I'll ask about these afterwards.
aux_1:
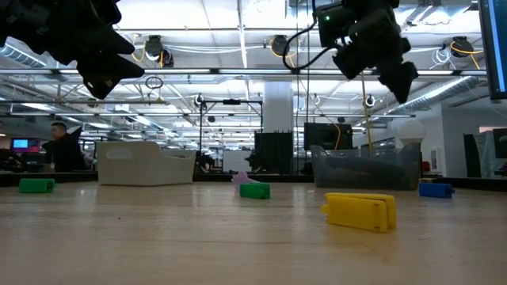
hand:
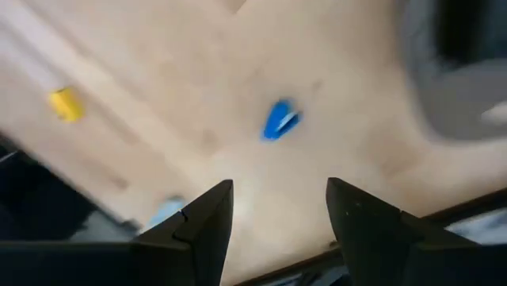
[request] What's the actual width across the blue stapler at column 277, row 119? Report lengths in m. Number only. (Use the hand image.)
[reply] 0.024
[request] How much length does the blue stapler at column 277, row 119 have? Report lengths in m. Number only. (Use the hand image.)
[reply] 0.035
